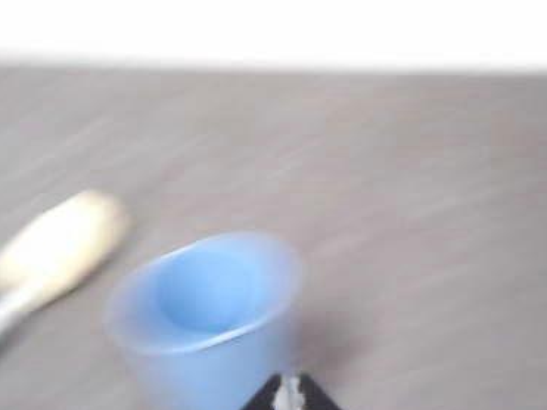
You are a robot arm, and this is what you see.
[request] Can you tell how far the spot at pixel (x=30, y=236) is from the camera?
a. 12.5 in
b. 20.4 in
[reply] b
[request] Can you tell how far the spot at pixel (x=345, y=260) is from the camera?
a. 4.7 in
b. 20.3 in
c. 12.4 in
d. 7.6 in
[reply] b
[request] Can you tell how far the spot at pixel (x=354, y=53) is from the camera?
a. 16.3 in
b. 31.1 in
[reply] b
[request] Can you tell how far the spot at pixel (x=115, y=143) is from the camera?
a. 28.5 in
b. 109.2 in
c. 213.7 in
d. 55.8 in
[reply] a
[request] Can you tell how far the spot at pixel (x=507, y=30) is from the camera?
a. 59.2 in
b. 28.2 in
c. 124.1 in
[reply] b
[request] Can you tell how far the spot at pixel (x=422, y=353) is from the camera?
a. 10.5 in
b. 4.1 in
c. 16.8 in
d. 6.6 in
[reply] c
